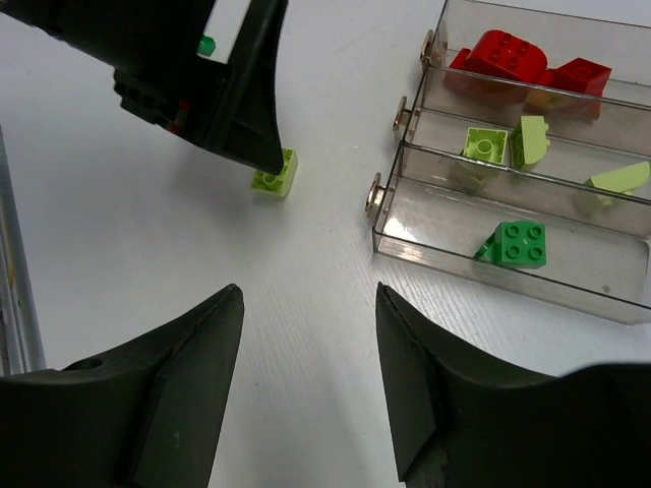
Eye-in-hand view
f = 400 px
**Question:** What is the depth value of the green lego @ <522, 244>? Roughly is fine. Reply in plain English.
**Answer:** Estimated at 296mm.

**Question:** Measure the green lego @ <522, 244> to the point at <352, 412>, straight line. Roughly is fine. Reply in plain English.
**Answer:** About 188mm, straight-line.

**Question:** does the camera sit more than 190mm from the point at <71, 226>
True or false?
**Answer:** true

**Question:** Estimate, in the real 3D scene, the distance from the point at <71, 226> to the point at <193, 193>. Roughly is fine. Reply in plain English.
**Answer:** 134mm or so.

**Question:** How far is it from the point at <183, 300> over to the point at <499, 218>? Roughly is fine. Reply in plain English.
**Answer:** Roughly 299mm in a straight line.

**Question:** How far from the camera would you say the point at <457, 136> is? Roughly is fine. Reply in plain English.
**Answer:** Roughly 384mm.

